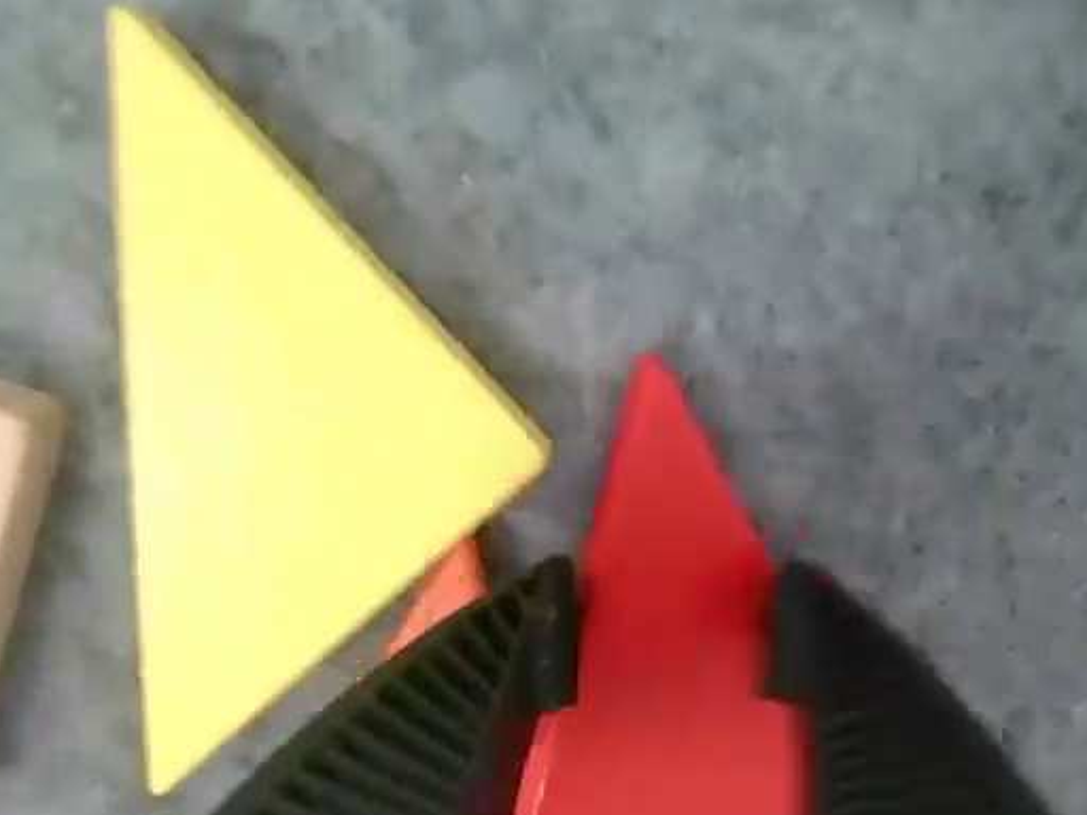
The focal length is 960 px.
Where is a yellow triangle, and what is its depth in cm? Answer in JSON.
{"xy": [319, 440], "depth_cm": 12.0}
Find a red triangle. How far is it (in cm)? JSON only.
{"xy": [659, 794], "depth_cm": 13.3}
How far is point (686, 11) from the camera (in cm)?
11.7
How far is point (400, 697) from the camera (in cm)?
10.0
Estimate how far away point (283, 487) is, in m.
0.121
